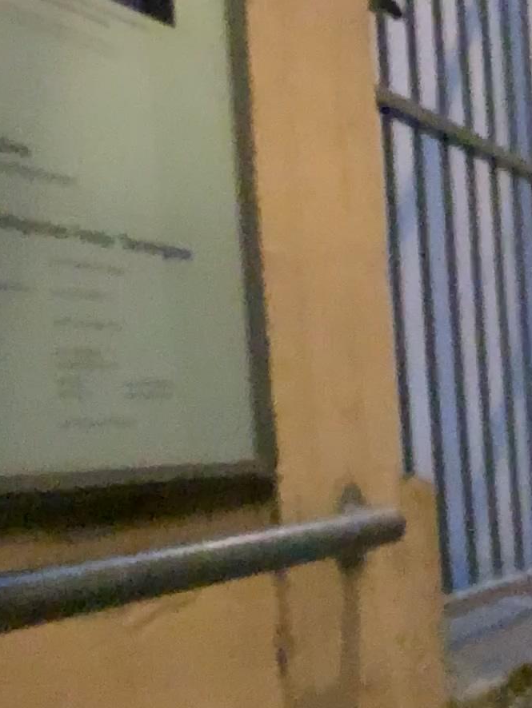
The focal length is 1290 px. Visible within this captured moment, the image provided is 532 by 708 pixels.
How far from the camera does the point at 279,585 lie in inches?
53.1

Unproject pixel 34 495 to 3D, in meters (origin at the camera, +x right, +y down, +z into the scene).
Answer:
(-0.19, 0.12, 1.04)

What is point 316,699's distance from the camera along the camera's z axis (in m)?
1.37

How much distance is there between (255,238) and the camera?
1387mm

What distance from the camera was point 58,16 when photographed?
1118mm

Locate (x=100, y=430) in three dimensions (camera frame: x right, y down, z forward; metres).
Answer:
(-0.14, 0.07, 1.12)

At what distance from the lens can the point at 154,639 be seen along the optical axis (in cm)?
116

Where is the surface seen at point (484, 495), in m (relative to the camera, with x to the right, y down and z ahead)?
(0.41, 0.27, 2.43)

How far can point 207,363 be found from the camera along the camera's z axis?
1278 millimetres

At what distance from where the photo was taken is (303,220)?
58.0 inches

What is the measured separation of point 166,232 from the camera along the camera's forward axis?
4.05 ft

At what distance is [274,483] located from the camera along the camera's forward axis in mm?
1375
